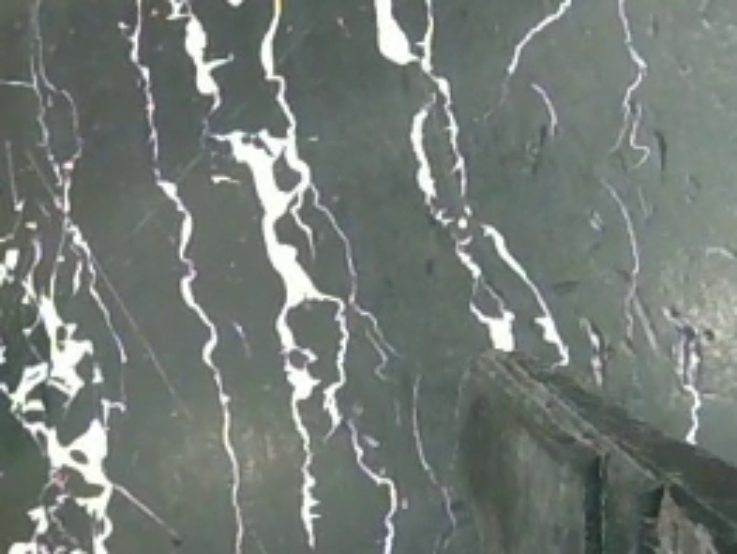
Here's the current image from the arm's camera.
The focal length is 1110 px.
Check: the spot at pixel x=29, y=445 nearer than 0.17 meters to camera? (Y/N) N.
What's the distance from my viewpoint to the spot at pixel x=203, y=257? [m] 0.360
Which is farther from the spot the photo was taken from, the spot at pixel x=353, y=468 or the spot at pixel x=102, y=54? spot at pixel x=102, y=54
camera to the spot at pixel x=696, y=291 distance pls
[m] 0.286
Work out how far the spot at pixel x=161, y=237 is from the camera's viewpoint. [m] 0.370
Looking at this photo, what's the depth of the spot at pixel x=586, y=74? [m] 0.306
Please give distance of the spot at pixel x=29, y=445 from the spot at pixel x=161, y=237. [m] 0.092
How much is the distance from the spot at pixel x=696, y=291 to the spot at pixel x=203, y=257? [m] 0.153
